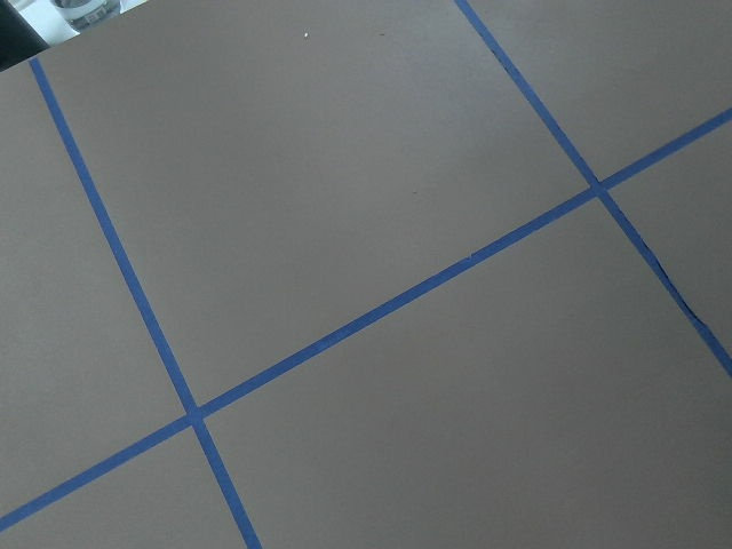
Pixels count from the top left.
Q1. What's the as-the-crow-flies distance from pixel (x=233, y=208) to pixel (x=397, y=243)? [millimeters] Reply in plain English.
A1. The distance separating pixel (x=233, y=208) and pixel (x=397, y=243) is roughly 151mm.

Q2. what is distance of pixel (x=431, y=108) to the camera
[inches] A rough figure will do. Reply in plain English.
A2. The depth of pixel (x=431, y=108) is 20in.

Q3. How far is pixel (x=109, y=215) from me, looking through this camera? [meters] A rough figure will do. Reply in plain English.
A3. From where the picture was taken, pixel (x=109, y=215) is about 0.48m away.

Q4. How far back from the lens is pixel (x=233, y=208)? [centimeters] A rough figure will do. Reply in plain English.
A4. The distance from the camera to pixel (x=233, y=208) is 48cm.

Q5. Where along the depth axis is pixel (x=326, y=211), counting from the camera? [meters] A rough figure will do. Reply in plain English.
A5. The camera sees pixel (x=326, y=211) at a depth of 0.48m.

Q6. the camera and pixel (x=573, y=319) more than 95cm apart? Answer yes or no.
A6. No

